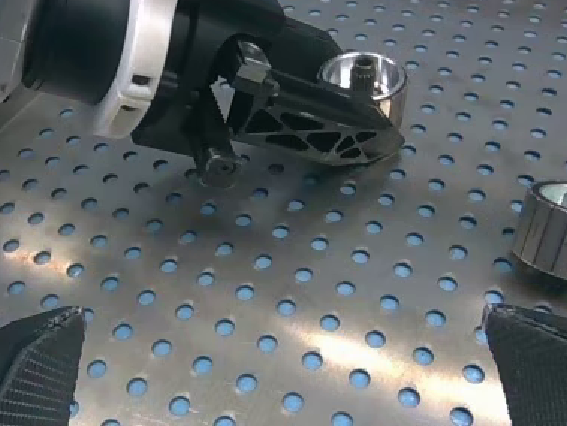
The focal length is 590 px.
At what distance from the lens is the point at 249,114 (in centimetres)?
19.6

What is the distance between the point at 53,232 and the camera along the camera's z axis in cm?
22.2

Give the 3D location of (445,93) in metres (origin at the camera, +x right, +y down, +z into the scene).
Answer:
(0.074, -0.055, 0.287)

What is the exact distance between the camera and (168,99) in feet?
0.600

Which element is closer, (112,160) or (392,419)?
(392,419)

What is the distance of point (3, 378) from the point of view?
65 millimetres

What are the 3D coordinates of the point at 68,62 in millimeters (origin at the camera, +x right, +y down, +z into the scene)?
(-61, -43, 164)

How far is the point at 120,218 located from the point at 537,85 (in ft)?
0.657

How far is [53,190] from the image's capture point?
23.8 cm

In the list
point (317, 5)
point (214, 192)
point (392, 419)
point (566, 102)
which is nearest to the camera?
point (392, 419)

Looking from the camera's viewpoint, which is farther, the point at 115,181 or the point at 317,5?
the point at 317,5

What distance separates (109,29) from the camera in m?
0.162

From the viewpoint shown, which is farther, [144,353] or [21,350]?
[144,353]

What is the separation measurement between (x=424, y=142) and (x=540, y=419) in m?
0.186

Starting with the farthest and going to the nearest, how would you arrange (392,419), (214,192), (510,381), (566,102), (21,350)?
1. (566,102)
2. (214,192)
3. (392,419)
4. (510,381)
5. (21,350)

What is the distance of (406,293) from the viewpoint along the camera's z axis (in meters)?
0.207

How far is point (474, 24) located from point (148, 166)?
19.1 cm

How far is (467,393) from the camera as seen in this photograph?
182mm

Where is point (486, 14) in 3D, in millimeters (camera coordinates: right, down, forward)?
(107, -105, 334)

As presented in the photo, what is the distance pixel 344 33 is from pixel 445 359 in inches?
7.64

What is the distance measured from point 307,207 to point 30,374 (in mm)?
170

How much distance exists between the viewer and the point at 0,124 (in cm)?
26.5

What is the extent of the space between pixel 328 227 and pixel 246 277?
0.039 meters
